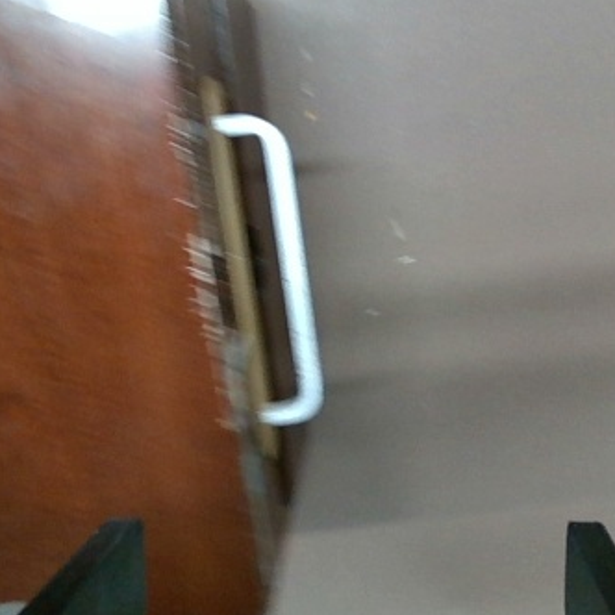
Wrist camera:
[request] What's the distance from the claw tips to the handle near (288, 412) in mm?
[reply] 232
